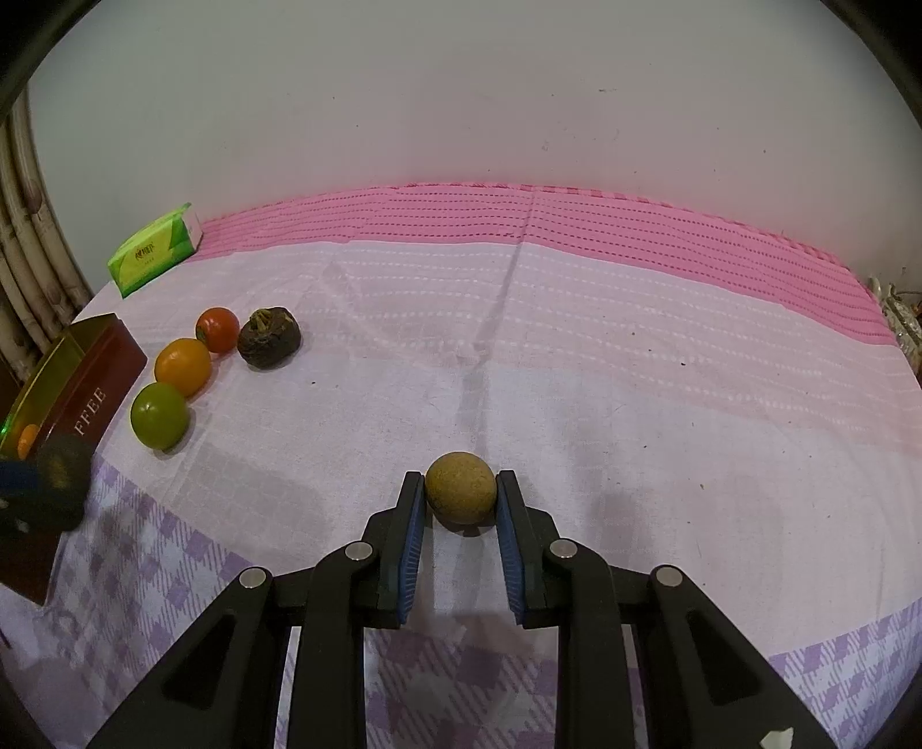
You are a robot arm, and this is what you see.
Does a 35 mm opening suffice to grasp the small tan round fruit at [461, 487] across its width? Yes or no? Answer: yes
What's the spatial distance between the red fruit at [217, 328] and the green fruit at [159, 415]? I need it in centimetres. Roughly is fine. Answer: about 7 cm
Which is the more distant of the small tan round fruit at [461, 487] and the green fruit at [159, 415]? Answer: the green fruit
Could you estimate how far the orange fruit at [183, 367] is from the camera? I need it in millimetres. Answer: about 153 mm
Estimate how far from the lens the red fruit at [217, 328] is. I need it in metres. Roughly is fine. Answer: about 0.18 m
